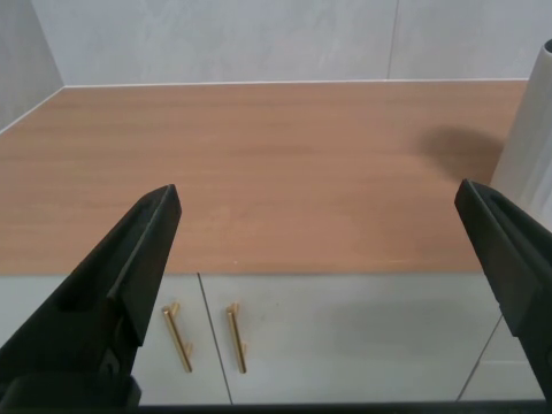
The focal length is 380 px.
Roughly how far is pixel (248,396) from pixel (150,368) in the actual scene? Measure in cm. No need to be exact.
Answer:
approx. 18 centimetres
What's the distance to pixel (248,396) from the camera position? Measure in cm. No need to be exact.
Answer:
approx. 67 centimetres
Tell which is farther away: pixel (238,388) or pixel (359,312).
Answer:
pixel (238,388)
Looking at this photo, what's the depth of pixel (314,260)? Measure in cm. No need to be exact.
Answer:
approx. 43 centimetres
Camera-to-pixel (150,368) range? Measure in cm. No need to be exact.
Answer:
approx. 61 centimetres
